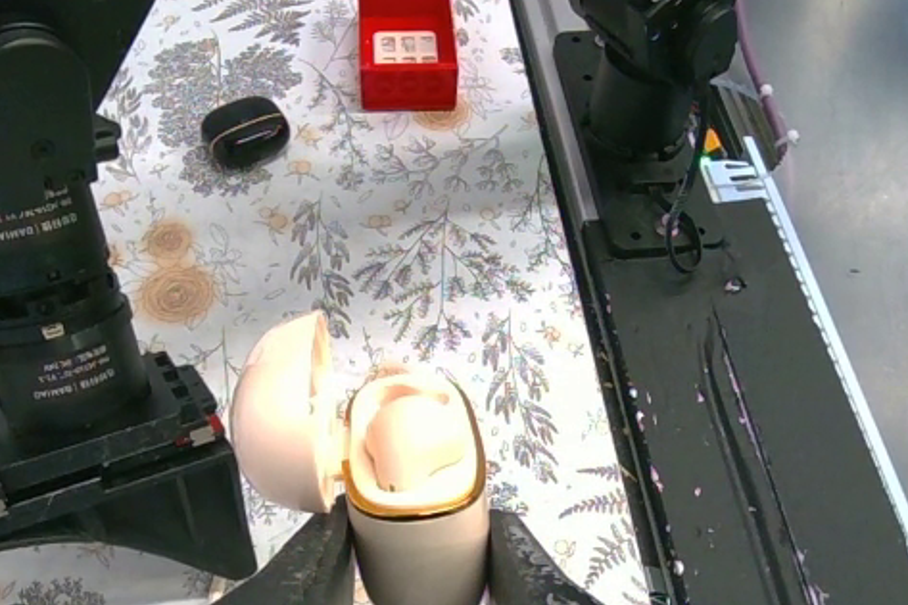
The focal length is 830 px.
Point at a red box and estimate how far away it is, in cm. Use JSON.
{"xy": [406, 4], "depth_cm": 58.0}
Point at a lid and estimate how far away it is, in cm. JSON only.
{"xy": [281, 408], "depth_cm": 11.9}
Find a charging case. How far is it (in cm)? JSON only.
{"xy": [394, 454], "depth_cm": 12.5}
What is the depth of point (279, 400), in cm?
12.0
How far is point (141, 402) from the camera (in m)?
0.329
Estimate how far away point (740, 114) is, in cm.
55.7
